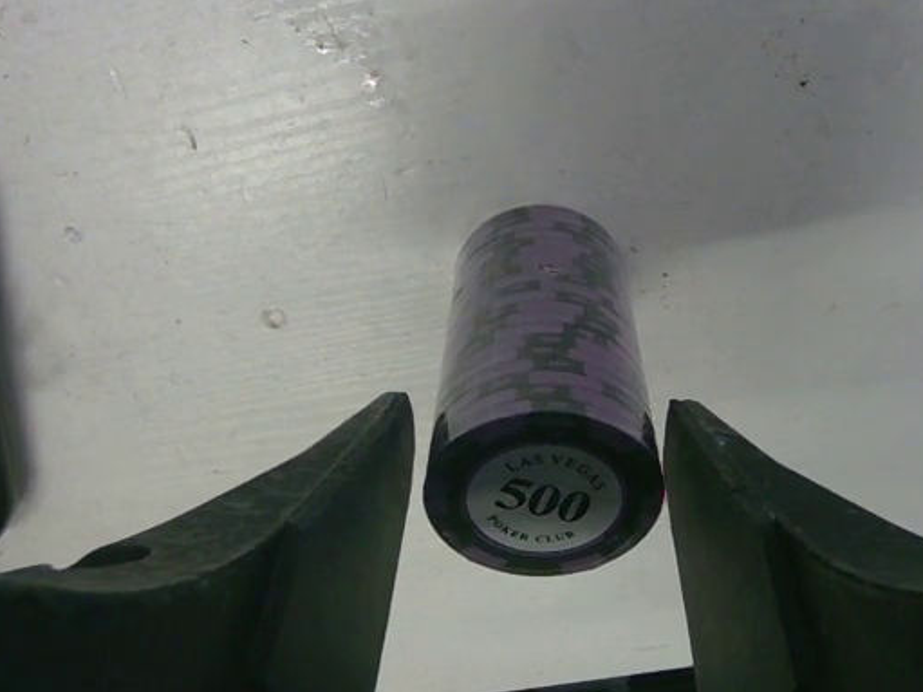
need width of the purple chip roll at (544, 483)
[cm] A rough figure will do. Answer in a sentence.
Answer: The purple chip roll at (544, 483) is roughly 4 centimeters across.
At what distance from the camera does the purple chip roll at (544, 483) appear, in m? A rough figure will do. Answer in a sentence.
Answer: The purple chip roll at (544, 483) sits 0.13 meters from the camera.
